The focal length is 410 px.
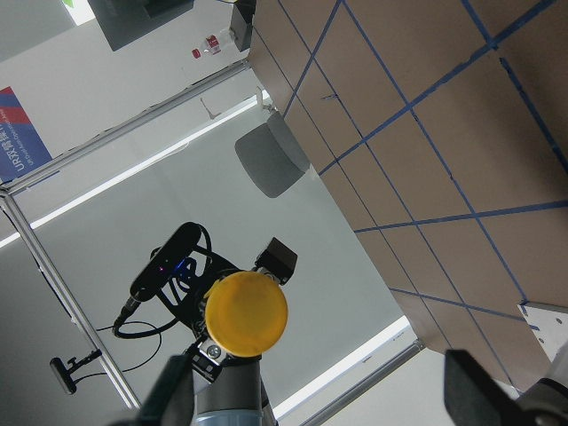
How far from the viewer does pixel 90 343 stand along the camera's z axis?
1.301m

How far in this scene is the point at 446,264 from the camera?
97.8cm

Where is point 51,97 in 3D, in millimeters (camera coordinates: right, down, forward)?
(-1447, -715, 2536)

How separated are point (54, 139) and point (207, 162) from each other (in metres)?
0.942

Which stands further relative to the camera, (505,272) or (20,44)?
(20,44)

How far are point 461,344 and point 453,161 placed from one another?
651 millimetres

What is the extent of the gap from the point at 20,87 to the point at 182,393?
9.757 ft

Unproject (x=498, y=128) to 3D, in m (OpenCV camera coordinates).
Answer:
(0.311, -0.124, 0.604)

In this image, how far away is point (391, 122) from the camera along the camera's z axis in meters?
0.850

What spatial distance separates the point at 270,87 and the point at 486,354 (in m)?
1.039

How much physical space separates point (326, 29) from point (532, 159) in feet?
1.658

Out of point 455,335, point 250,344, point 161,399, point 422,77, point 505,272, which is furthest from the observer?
point 455,335

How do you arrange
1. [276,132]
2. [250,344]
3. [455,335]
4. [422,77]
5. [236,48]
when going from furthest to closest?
[276,132]
[236,48]
[455,335]
[422,77]
[250,344]

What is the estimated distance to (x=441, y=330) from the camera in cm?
124.1

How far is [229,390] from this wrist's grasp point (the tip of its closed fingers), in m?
0.329

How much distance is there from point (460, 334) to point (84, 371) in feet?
4.021

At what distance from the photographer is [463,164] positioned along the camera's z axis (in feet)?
2.361

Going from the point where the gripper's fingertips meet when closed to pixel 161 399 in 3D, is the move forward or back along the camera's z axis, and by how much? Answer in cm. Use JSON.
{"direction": "back", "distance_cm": 4.5}

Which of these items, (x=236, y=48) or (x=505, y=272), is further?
(x=236, y=48)

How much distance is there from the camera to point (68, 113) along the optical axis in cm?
255.3

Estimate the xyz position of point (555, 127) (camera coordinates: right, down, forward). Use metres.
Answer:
(0.338, -0.108, 0.516)

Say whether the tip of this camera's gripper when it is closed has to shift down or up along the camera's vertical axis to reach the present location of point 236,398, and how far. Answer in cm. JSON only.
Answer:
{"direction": "down", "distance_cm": 14.5}

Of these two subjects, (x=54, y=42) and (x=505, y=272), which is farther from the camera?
(x=54, y=42)

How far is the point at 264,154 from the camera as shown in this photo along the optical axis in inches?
91.95

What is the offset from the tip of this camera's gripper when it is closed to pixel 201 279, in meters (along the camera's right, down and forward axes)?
(-0.088, 0.002, 0.215)

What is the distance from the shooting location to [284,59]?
1170 millimetres

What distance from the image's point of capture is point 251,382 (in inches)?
18.41
